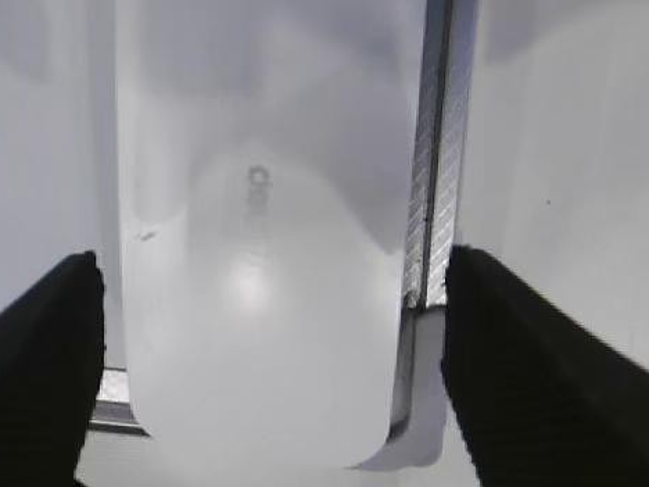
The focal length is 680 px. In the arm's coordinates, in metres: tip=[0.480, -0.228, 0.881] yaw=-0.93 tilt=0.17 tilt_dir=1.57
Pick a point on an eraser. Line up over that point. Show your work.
Eraser: pixel (268, 163)
Going straight down, the gripper lands at: (287, 218)
Gap right in the picture ≈ -0.005 m
Gap up in the picture ≈ 0.013 m
Picture right, in the arm's axes = (cos(yaw), sin(yaw)) = (cos(-0.93), sin(-0.93)) = (0.598, -0.802)
Picture up, in the arm's axes = (-sin(yaw), cos(yaw)) = (0.802, 0.598)
Move = gap right * picture right + gap up * picture up = -0.005 * (0.598, -0.802) + 0.013 * (0.802, 0.598) = (0.007, 0.012) m
New position = tip + move = (0.480, -0.228) + (0.007, 0.012) = (0.487, -0.216) m
Distance to move = sqrt(0.007^2 + 0.012^2) = 0.014 m
Lined up before the move (within 0.02 m)? 0.014 < 0.02, so yes
